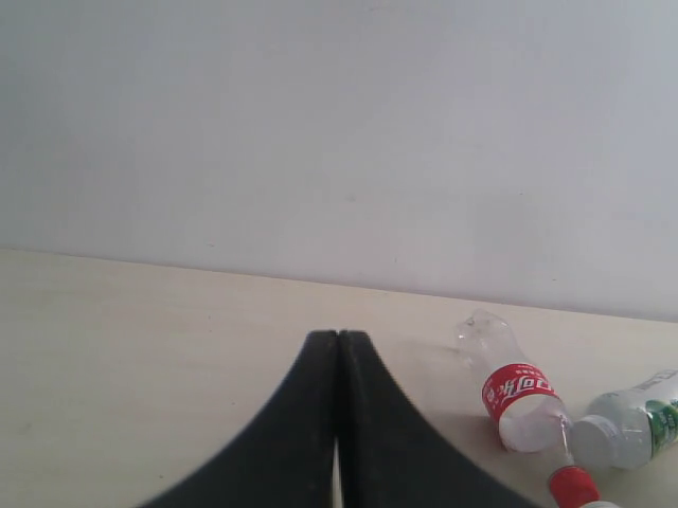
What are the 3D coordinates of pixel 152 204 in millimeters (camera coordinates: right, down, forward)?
(-229, -32, 649)

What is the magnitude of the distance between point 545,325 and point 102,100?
2.047 feet

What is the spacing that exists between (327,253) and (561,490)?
1.281 feet

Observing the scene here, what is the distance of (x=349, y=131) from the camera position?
2.108 feet

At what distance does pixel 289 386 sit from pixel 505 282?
70.6 cm

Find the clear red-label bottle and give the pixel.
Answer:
(515, 398)

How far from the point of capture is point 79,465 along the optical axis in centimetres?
36.9

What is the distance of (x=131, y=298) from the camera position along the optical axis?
1.927 ft

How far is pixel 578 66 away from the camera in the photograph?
65.1 centimetres

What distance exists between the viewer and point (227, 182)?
25.58 inches

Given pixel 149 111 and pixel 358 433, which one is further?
pixel 149 111

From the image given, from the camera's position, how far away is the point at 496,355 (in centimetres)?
51.5

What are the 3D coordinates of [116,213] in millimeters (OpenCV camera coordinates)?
(-273, -21, 648)

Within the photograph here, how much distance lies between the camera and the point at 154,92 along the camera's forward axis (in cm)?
60.5

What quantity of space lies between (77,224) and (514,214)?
0.564m

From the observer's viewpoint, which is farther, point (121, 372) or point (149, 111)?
point (149, 111)

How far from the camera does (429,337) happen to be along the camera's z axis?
62.3 centimetres
